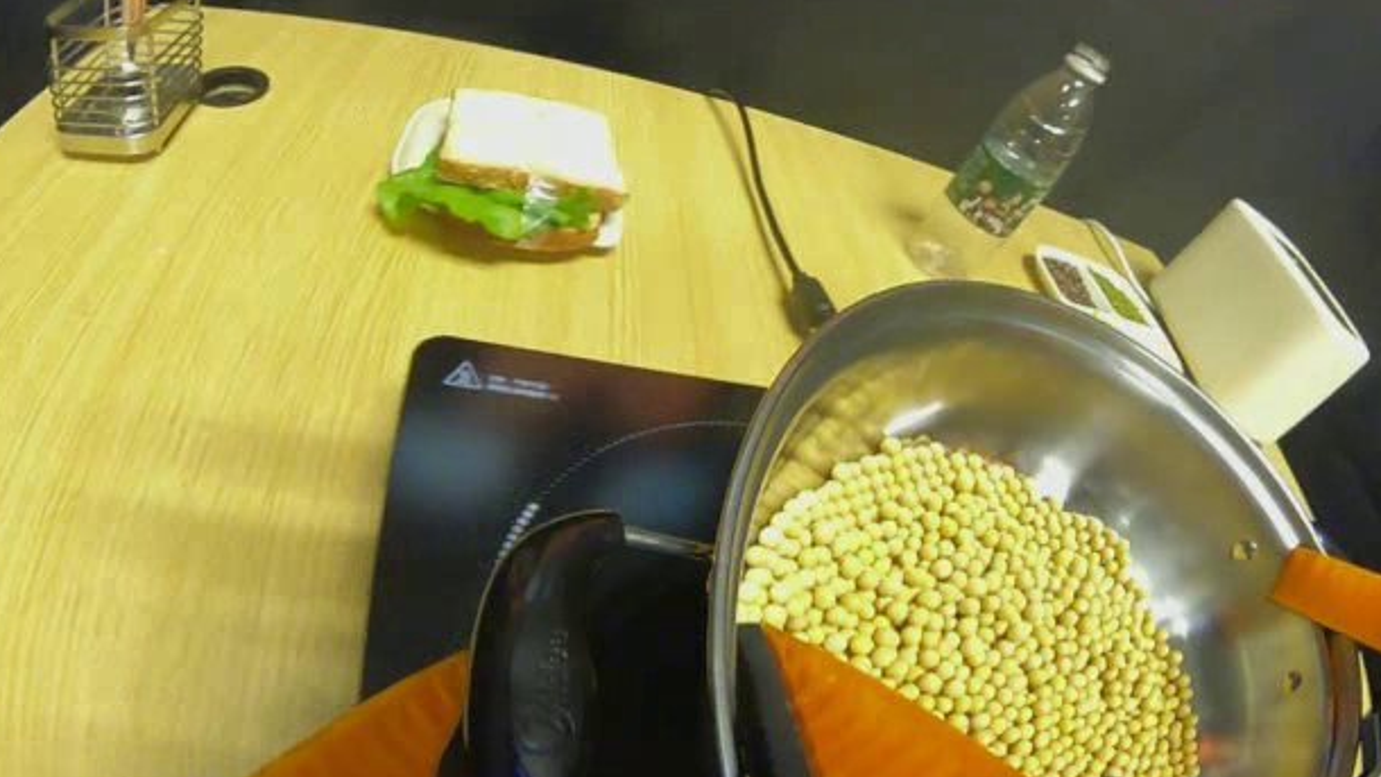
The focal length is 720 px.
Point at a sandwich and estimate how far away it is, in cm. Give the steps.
Pixel: (517, 173)
Opposite edges: (425, 155), (626, 190)
Size in pixels = sqrt((626 - 425)**2 + (190 - 155)**2) = 204 px
Actual size ~ 11.1 cm
Distance = focal length * actual size / size in pixels = 720 * 11.1 / 204 = 39.2 cm
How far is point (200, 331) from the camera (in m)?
0.287
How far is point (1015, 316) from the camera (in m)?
0.206
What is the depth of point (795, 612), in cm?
16.3
